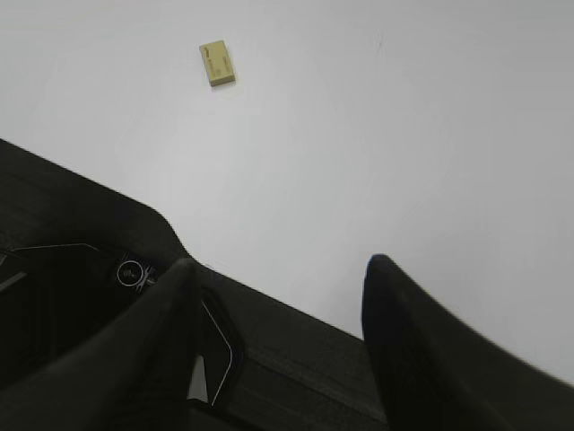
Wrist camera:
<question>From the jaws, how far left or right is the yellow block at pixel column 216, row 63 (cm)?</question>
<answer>left by 5.0 cm</answer>
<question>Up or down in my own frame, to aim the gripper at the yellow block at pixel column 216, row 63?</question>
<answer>up</answer>
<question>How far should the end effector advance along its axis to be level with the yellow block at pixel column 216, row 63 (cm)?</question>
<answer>27.7 cm</answer>
